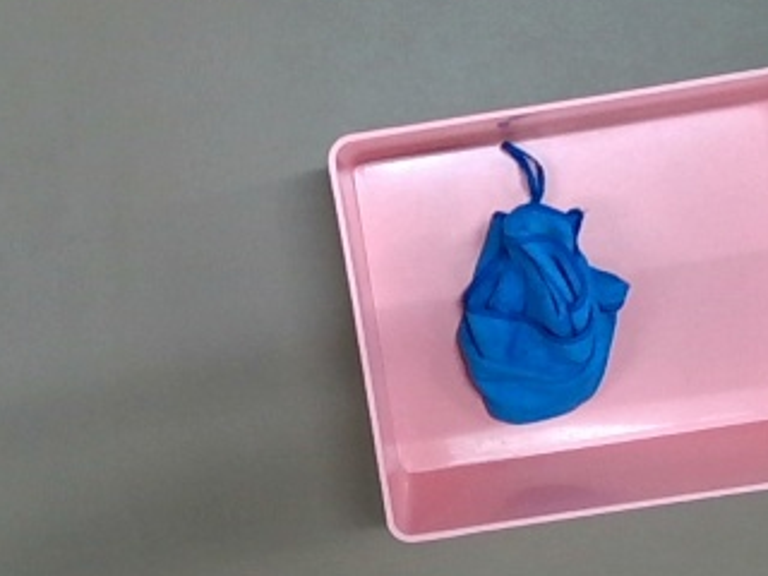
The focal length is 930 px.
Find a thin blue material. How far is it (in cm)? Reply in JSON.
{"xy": [541, 308], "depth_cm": 58.5}
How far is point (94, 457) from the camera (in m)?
0.65
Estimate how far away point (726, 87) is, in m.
0.55
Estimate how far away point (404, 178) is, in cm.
61.6
